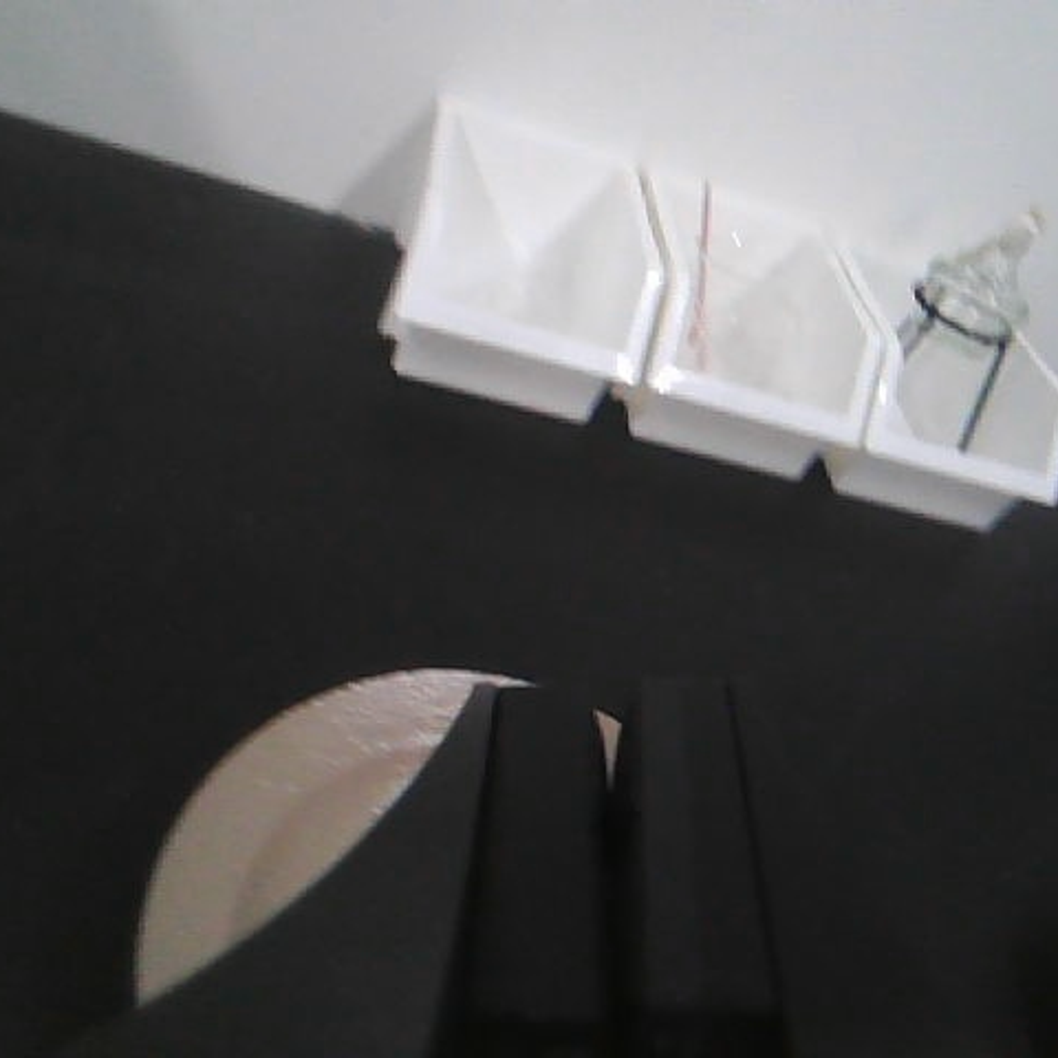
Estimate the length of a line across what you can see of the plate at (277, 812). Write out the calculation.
True span ≈ 14.5 cm
Opposite edges: (137, 948), (424, 671)
Span in the image = sqrt((424 - 137)^2 + (948 - 671)^2) = 399 px
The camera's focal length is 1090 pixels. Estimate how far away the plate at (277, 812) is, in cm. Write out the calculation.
Distance from the camera = focal length * true span / span in the image = 1090 * 14.5 / 399 = 39.6 cm
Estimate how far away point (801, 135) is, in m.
0.835
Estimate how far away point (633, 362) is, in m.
0.680
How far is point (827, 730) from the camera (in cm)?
57.4
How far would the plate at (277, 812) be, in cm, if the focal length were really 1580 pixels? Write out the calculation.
Distance from the camera = focal length * true span / span in the image = 1580 * 14.5 / 399 = 57.4 cm
